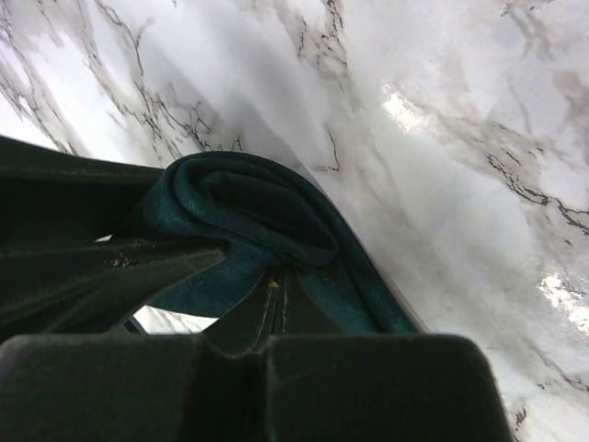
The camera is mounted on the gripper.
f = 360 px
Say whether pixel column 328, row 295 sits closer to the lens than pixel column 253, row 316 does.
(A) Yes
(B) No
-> (B) No
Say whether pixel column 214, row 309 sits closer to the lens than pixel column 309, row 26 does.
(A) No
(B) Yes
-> (A) No
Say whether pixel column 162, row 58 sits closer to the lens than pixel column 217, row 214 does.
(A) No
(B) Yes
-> (A) No
